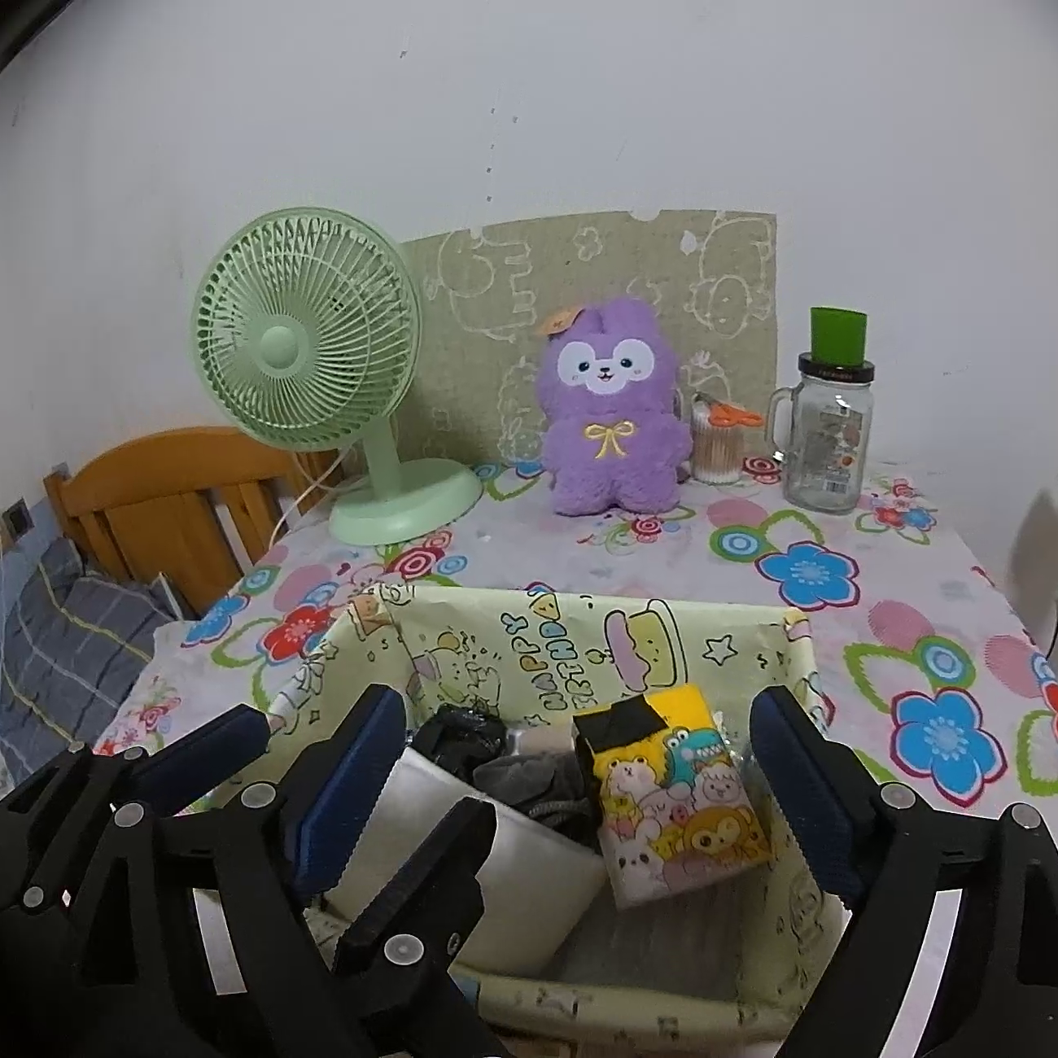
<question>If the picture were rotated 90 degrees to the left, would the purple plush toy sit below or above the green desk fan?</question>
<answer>above</answer>
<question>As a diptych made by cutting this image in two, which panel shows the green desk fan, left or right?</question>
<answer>left</answer>
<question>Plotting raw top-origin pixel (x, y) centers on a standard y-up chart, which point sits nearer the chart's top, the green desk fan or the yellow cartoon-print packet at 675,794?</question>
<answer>the yellow cartoon-print packet</answer>
